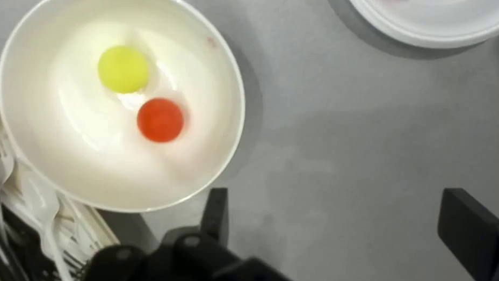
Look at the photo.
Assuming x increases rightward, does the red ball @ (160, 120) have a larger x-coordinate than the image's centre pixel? No
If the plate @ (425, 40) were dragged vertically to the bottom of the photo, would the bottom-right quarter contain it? Yes
